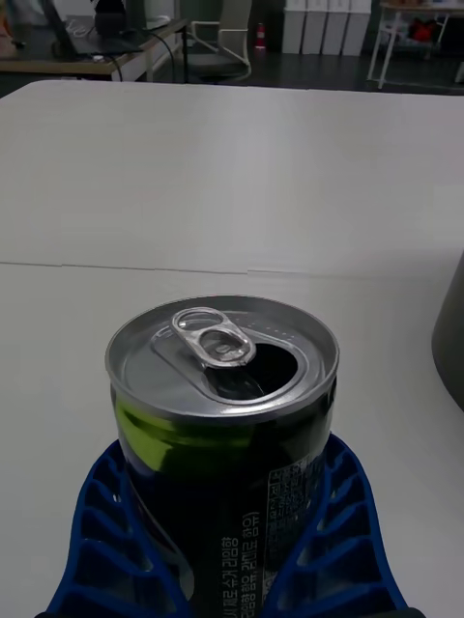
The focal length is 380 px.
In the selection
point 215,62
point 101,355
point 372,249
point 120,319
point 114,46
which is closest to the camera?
point 101,355

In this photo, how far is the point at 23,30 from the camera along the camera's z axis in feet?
4.98

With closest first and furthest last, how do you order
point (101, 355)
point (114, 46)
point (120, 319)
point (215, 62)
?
point (101, 355), point (120, 319), point (114, 46), point (215, 62)

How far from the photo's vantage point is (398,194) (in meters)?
0.41

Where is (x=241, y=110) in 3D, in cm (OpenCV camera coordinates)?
(1.7, -33.0, 62.2)

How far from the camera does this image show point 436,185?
1.394 ft

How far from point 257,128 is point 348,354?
0.44 m

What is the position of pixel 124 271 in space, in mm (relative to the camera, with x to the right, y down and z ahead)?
(-82, -30, 292)

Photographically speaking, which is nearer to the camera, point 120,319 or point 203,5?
point 120,319

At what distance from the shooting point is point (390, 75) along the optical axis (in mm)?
3578

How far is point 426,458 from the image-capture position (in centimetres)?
18.5

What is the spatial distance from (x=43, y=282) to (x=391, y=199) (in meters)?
0.34

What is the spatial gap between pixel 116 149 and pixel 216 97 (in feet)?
0.96

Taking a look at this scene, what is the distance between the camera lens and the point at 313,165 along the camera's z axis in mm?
460

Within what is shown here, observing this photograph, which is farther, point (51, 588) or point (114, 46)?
point (114, 46)

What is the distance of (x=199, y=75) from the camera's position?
2477 millimetres

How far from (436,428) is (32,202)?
38.9 cm

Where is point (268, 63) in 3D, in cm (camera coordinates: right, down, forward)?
(40.2, -265.9, 403.8)

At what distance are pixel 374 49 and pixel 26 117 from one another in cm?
441.2

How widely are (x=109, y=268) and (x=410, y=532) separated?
0.25 meters

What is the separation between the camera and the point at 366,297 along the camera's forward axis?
276 mm

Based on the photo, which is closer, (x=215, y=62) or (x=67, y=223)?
(x=67, y=223)

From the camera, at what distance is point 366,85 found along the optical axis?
346.0 cm
